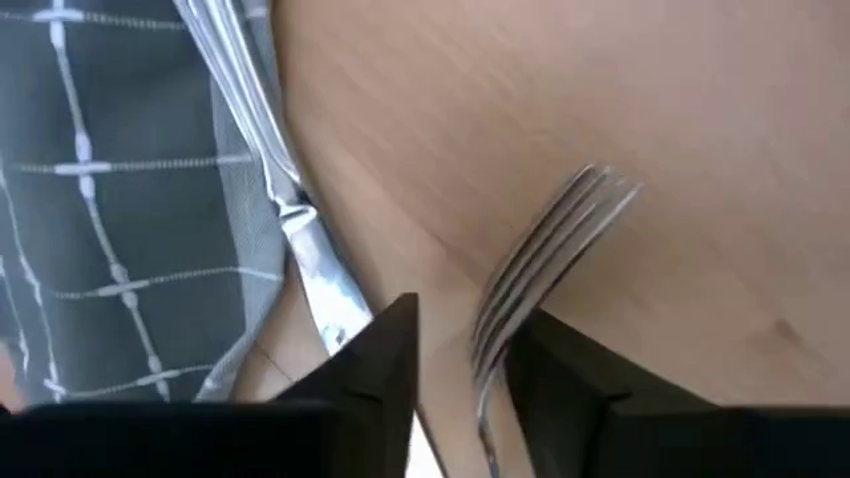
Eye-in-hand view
### If the wrist rolled 180 degrees so the camera is upside down, would the utensil at pixel <340, 312> show up to the right or left of the fork at pixel <582, 210>?
A. right B. left
A. right

### If the camera were pointing due north, would the fork at pixel <582, 210> be west or east of the utensil at pixel <340, 312>?
A. west B. east
B. east

